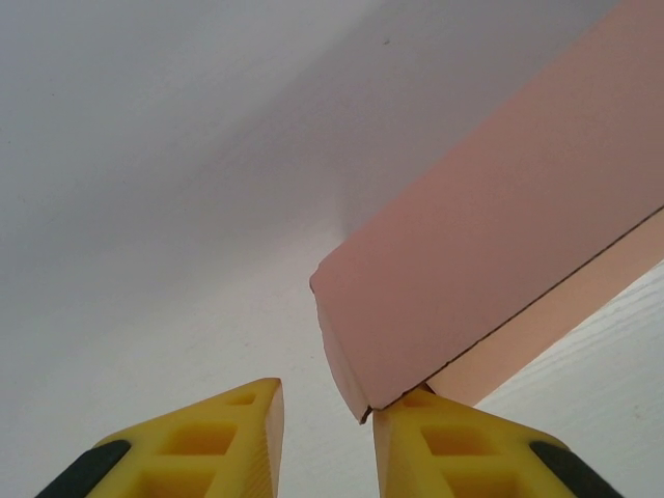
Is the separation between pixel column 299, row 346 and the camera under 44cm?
yep

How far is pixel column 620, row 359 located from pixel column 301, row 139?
Around 18.7cm.

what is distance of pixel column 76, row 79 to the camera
Roughly 19.3cm.

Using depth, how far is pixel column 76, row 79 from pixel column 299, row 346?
That's roughly 16.9cm.

